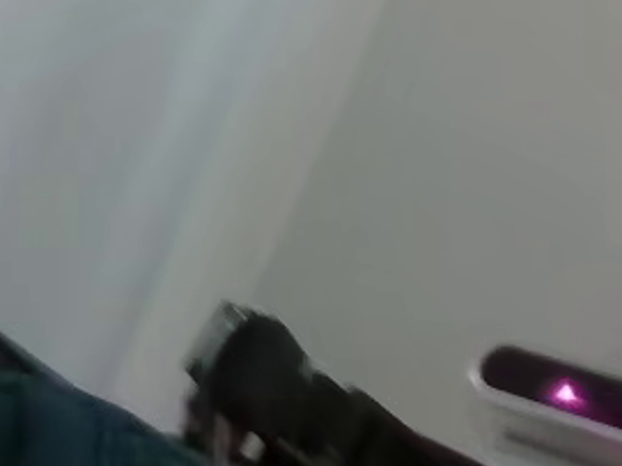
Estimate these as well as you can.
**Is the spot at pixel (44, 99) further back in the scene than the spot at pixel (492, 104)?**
Nope.

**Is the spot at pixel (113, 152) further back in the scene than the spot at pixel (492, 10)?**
Nope.

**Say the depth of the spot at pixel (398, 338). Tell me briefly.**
Estimated at 1.73 meters.

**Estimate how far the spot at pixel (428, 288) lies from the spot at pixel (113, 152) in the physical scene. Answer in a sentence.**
It's about 0.66 meters.

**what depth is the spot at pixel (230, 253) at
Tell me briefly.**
1.60 meters or so.

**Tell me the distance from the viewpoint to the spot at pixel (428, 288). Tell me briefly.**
Approximately 1.74 meters.

